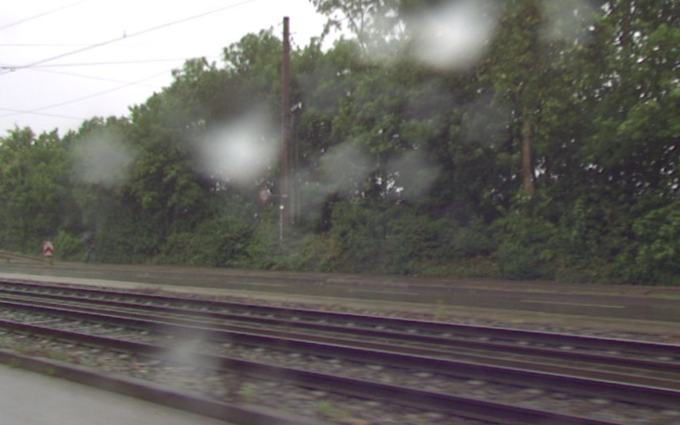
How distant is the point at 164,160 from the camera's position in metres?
43.0

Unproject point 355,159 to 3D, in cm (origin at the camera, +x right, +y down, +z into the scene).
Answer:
(66, -219, 3486)

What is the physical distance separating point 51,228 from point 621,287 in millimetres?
37790

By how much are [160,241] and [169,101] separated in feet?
24.5

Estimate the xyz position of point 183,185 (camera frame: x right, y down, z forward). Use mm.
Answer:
(-7872, -1345, 41623)

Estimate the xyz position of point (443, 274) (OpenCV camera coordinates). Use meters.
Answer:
(4.01, 2.34, 31.34)

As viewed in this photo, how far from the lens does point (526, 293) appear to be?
976 inches

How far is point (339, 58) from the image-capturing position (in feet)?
129

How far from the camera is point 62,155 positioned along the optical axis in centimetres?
5282

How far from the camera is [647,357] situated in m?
9.92

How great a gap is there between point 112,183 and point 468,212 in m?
21.8

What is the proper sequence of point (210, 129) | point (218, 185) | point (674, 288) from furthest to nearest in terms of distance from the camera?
point (218, 185)
point (210, 129)
point (674, 288)

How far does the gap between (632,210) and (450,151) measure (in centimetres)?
860

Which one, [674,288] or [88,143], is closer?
[674,288]

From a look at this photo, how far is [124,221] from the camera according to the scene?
152 feet

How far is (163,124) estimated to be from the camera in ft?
141

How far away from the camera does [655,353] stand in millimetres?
10038

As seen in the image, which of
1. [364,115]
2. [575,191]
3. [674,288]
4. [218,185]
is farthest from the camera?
[218,185]

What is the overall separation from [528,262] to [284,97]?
49.8 feet

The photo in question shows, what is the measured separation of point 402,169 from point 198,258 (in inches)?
511

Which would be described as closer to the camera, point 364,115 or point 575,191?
point 575,191

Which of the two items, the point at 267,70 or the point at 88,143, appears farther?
the point at 88,143

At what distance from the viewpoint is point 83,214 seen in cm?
4942
